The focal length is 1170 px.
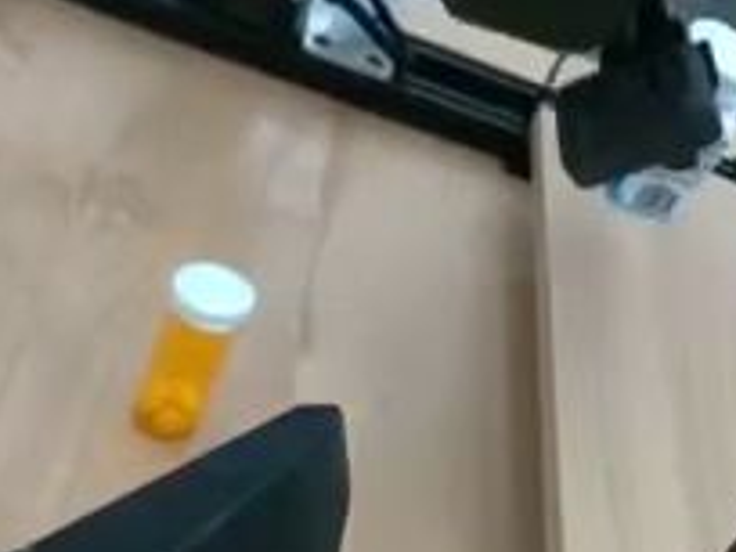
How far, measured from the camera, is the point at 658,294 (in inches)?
20.58

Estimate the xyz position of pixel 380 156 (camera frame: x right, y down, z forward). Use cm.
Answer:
(0.9, -6.2, 61.7)

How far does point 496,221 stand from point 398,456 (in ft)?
0.629

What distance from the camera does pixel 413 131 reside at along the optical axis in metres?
0.649

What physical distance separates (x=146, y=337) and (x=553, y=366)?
15.4 centimetres

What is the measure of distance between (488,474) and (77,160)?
0.221 meters

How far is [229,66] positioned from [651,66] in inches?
11.91

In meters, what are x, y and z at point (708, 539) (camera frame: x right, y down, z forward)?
(0.123, 0.095, 0.407)

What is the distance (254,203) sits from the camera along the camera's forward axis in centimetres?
54.9

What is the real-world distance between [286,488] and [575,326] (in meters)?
0.397

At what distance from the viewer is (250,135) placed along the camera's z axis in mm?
592

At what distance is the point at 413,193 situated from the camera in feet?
1.982

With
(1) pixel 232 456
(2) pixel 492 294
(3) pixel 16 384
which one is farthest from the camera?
(2) pixel 492 294

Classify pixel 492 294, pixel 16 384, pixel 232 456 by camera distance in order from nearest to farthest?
pixel 232 456
pixel 16 384
pixel 492 294

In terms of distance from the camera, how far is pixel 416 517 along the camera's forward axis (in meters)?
0.434

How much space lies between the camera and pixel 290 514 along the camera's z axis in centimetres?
9.4

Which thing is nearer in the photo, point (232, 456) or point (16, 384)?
point (232, 456)

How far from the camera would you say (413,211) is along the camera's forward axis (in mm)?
589

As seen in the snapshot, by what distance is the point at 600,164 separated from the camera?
0.386 metres

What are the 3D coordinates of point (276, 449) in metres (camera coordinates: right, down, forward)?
(-0.007, 0.014, 0.098)

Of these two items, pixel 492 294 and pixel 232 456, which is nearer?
pixel 232 456

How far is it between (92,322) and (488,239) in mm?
215
